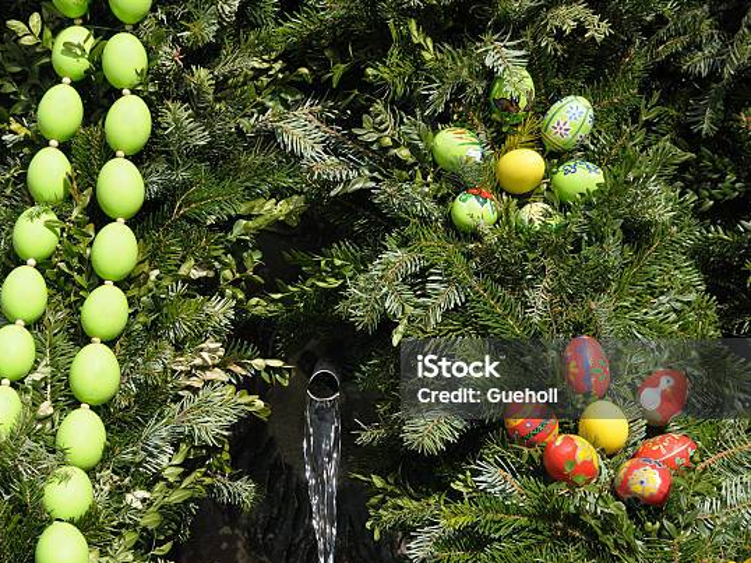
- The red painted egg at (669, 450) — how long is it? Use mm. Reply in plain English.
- The physical length of the red painted egg at (669, 450) comes to roughly 57 mm.
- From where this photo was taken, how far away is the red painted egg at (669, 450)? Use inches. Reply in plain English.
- The red painted egg at (669, 450) has a depth from the camera of 56 in.
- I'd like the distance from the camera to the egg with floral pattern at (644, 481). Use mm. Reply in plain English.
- The depth of the egg with floral pattern at (644, 481) is 1379 mm.
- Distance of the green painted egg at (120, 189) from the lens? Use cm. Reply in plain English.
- Along the camera's viewing axis, the green painted egg at (120, 189) is 151 cm out.
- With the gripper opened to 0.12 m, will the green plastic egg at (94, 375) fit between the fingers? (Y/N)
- Y
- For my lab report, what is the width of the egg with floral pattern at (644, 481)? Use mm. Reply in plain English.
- A grasp on the egg with floral pattern at (644, 481) requires a jaw opening of about 39 mm.
